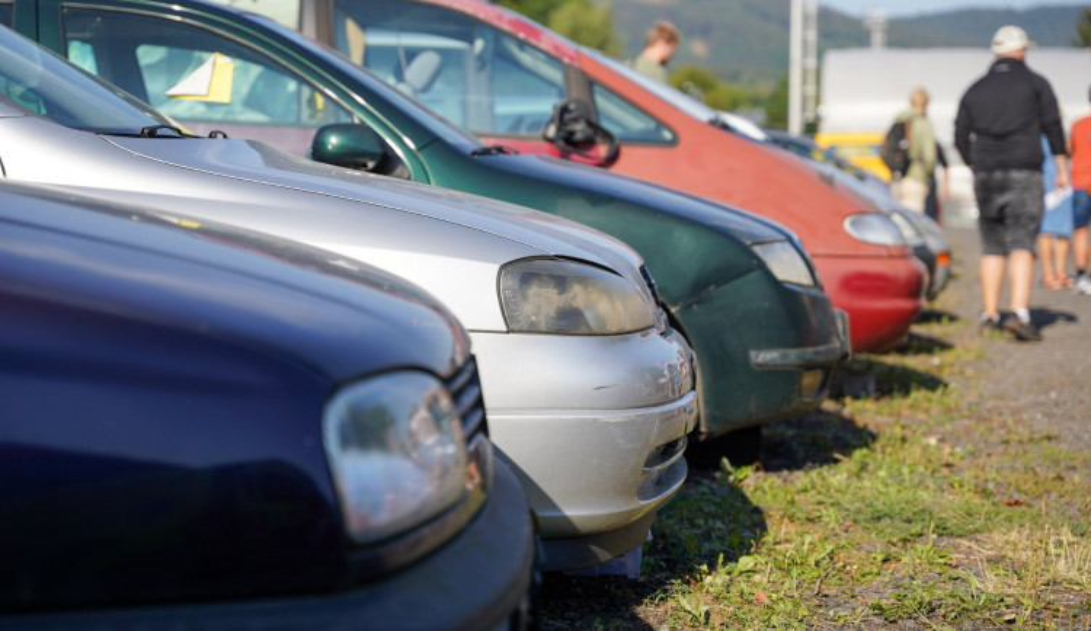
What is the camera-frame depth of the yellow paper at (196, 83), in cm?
447.7
